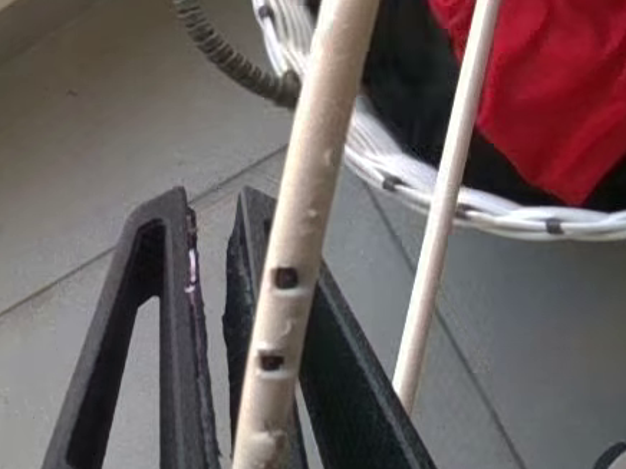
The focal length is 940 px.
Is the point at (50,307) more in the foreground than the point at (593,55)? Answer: No.
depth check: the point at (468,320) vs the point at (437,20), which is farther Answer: point at (468,320)
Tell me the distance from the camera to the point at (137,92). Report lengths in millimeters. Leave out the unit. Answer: 923
